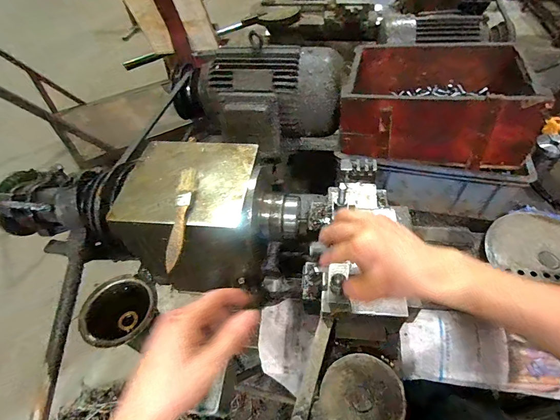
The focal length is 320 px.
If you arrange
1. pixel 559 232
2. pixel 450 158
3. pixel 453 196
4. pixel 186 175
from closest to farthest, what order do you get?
pixel 186 175, pixel 559 232, pixel 450 158, pixel 453 196

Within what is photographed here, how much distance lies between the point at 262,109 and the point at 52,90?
2.054 metres

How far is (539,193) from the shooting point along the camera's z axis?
740 millimetres

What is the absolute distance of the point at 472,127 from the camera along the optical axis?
22.27 inches

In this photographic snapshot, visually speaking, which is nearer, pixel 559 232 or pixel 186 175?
pixel 186 175

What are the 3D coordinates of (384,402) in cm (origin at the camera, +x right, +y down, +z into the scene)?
(12.6, 23.1, 37.8)

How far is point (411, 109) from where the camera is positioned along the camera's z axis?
1.948 ft

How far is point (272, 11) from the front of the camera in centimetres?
122.5

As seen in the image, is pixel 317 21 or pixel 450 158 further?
pixel 317 21

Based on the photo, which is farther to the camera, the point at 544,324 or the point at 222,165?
the point at 222,165

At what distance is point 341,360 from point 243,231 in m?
0.210

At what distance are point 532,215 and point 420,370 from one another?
0.336m

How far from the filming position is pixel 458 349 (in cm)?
54.1

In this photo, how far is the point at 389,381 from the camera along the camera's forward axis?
38.7 cm

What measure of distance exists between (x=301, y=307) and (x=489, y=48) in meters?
0.679

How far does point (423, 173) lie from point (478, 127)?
142 millimetres

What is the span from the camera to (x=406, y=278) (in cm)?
28.8

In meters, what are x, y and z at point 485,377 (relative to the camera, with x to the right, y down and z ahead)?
(0.349, 0.284, 0.523)

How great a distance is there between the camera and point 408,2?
3.640 ft

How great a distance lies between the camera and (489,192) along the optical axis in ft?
2.152

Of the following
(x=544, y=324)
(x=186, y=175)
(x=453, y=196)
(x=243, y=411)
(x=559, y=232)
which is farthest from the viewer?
(x=243, y=411)

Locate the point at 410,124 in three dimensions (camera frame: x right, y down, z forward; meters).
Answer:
(0.257, -0.168, 0.616)

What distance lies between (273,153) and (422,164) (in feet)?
1.036
